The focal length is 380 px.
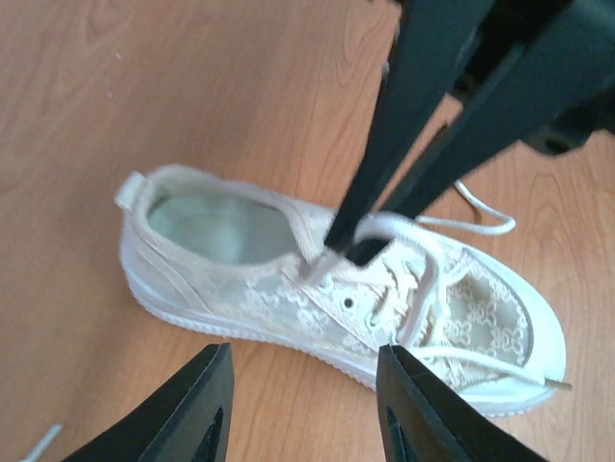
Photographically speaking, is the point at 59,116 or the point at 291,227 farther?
the point at 59,116

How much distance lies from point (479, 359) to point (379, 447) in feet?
0.253

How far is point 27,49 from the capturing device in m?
0.269

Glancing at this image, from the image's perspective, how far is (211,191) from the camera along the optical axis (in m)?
0.178

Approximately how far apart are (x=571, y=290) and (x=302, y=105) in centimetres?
23.9

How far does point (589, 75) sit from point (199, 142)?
23.1 cm

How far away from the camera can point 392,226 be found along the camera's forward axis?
0.309 ft

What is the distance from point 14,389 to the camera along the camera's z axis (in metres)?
0.192

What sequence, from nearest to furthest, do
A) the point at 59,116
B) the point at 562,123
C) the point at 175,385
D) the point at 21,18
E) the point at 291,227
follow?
1. the point at 175,385
2. the point at 562,123
3. the point at 291,227
4. the point at 59,116
5. the point at 21,18

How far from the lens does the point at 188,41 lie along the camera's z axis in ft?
0.974

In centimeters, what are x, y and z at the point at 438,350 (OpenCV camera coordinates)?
(6.4, 5.8, 18.4)

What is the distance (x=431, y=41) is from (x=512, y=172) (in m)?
0.256

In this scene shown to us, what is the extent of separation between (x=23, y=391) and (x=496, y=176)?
1.115ft

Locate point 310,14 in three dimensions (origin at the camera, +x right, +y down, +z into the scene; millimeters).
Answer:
(2, -190, 330)

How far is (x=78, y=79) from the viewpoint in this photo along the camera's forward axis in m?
0.267

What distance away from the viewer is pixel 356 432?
212 mm

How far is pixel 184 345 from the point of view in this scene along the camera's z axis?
214 millimetres

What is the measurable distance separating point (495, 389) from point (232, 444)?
0.140 m

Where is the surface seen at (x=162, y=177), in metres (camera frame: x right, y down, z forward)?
(-0.062, -0.023, 0.160)

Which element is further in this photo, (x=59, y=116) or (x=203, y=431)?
(x=59, y=116)

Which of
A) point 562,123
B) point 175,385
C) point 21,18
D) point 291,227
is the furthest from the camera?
point 21,18

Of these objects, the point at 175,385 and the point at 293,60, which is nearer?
the point at 175,385

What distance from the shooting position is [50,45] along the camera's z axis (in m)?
0.273
